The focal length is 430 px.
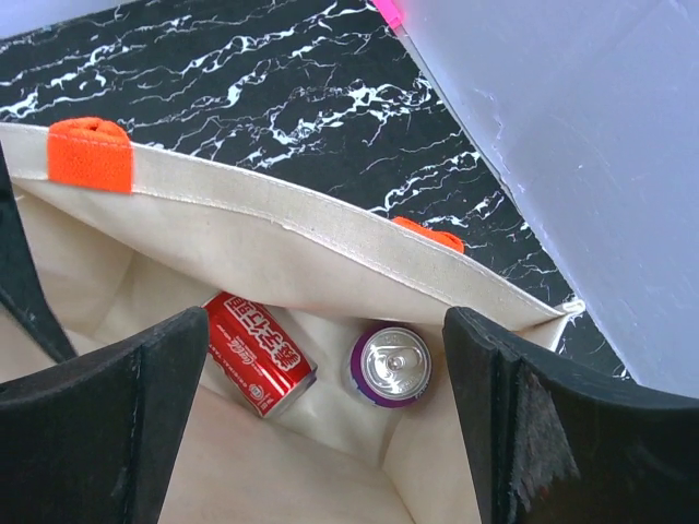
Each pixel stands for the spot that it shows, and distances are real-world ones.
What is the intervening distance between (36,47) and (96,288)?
33.5cm

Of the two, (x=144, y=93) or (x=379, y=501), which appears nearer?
(x=379, y=501)

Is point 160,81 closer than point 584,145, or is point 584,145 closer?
point 584,145

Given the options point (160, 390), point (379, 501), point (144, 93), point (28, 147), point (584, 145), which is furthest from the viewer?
point (144, 93)

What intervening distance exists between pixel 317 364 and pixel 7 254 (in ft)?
1.060

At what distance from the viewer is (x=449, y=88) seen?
54.6 cm

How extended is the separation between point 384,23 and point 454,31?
109mm

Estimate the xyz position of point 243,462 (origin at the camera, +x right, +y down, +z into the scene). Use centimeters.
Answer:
(-7.5, 13.8, 29.9)

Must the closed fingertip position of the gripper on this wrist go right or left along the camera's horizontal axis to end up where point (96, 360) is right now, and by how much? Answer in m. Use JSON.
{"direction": "left", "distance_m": 0.048}

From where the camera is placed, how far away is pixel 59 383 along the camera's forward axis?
80mm

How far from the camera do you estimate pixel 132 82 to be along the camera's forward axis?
0.497 meters

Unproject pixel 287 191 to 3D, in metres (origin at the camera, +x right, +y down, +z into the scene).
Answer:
(-0.031, -0.037, 0.215)

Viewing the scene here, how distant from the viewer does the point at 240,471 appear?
0.941 ft

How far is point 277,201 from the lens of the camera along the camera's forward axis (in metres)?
0.220

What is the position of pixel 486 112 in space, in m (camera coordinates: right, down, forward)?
(0.164, -0.184, 0.514)

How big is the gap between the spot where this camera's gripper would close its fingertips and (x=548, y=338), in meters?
0.110

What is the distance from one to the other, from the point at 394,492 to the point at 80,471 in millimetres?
324

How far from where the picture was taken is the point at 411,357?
1.064 feet

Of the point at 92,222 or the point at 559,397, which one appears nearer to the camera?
the point at 559,397

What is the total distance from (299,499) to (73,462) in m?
0.240

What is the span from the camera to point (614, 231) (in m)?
0.422

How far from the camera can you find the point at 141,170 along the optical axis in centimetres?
21.4

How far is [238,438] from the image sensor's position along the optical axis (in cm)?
33.3

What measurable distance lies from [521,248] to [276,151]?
11.96 inches

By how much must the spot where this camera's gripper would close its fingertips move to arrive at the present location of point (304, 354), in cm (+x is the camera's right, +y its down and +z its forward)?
(-3.3, 6.2, 23.5)

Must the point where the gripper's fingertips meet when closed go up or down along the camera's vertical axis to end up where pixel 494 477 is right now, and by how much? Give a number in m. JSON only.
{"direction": "down", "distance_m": 0.035}

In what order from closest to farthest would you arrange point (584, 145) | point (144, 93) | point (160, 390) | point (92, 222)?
point (160, 390) < point (92, 222) < point (584, 145) < point (144, 93)
